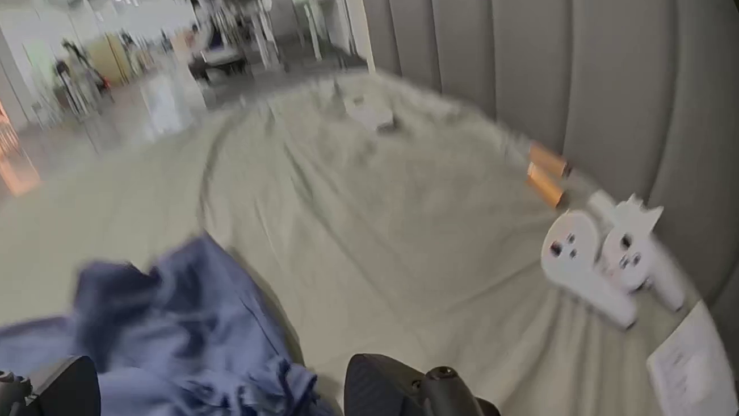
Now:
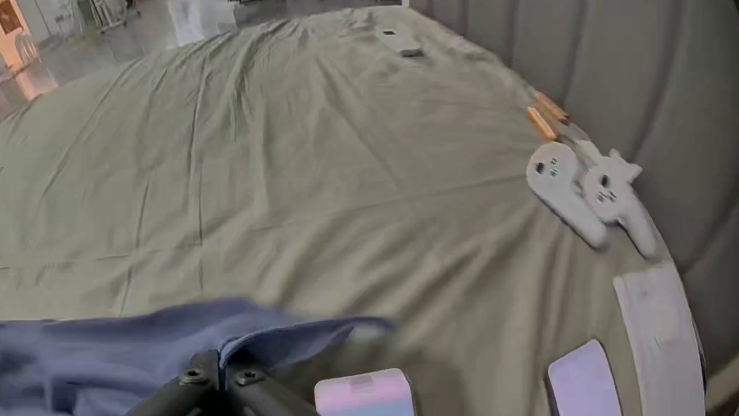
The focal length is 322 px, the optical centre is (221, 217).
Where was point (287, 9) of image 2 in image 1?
[254, 85]
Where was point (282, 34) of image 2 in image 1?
[248, 122]
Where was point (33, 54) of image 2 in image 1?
[12, 142]
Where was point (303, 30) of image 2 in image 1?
[269, 114]
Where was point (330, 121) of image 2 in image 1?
[306, 231]
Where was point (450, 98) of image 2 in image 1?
[440, 175]
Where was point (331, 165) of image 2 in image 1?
[312, 293]
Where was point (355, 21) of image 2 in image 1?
[322, 95]
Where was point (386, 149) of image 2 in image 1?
[375, 261]
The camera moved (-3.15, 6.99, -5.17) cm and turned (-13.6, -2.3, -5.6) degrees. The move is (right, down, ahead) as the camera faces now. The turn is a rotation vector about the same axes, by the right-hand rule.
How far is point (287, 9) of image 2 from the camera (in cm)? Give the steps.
Same point in image 1: (254, 85)
Lens distortion: too large to triangulate
Depth ≈ 267.6 cm
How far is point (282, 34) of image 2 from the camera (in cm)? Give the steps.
Same point in image 1: (248, 122)
Lens distortion: too large to triangulate
Depth ≈ 71.2 cm
